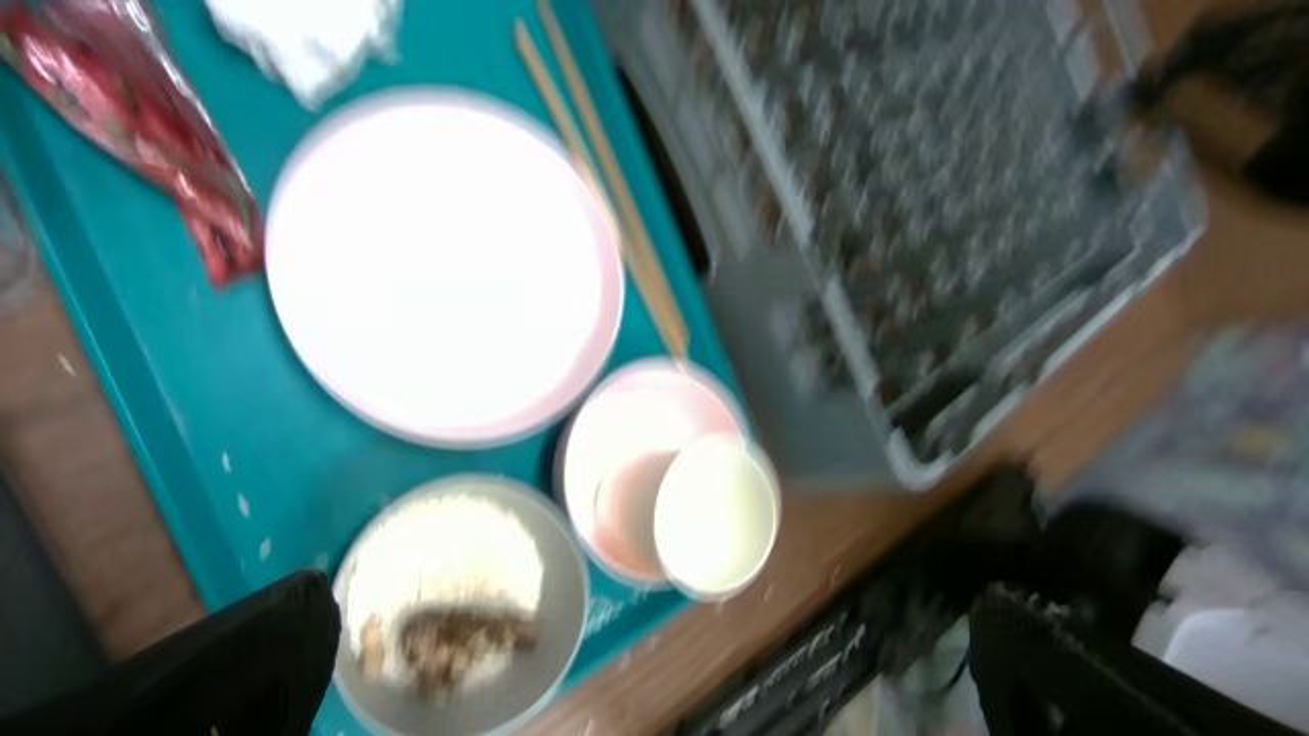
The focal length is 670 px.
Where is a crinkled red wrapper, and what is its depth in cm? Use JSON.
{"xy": [84, 50], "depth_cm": 28.0}
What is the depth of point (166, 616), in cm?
28.6
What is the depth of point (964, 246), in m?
0.565
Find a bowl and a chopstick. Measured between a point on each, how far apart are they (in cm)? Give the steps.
Bowl: pixel (661, 405), depth: about 39.3 cm
Chopstick: pixel (639, 252), depth: about 42.5 cm
Gap in the image plane: about 9.7 cm
Depth gap = 42.5 - 39.3 = 3.2 cm
Total distance = sqrt(gap in the image plane^2 + depth gap^2) = sqrt(9.7^2 + 3.2^2) = 10.2 cm
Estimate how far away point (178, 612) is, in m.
0.288
